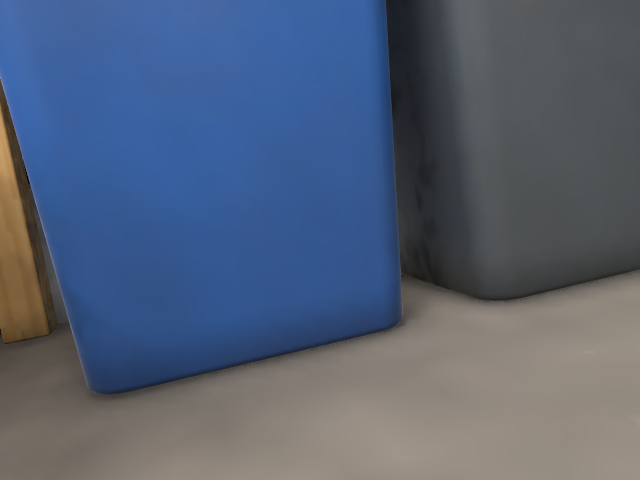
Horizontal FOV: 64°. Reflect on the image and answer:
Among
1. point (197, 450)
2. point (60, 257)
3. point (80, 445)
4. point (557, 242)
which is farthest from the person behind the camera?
point (557, 242)

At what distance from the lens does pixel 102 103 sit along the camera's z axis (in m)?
0.35

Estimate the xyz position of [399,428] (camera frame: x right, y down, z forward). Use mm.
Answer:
(43, 102, 276)

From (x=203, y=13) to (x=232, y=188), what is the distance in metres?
0.12

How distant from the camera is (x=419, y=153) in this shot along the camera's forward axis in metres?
0.54

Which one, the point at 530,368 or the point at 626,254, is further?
the point at 626,254

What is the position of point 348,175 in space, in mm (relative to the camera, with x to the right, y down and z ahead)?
(23, -52, 409)

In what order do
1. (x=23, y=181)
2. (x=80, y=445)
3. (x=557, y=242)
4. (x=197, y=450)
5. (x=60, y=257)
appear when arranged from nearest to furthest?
(x=197, y=450)
(x=80, y=445)
(x=60, y=257)
(x=557, y=242)
(x=23, y=181)

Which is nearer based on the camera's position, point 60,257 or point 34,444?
point 34,444

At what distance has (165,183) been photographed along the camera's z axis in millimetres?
369

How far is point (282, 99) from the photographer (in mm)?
386

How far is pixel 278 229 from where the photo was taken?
0.40 meters

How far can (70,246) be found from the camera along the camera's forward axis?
0.36 metres

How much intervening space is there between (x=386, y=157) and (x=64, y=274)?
26.1cm

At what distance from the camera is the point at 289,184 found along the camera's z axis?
1.299 ft

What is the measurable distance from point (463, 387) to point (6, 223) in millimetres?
531

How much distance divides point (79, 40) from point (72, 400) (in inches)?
10.24

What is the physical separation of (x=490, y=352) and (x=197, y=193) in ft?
0.79

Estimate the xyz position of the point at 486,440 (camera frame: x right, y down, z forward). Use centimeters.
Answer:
(8.3, 9.9, 25.3)

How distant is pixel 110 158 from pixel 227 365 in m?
0.18

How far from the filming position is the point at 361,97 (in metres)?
0.40

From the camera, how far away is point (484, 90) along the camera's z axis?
1.439ft

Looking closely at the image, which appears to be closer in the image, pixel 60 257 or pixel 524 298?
pixel 60 257
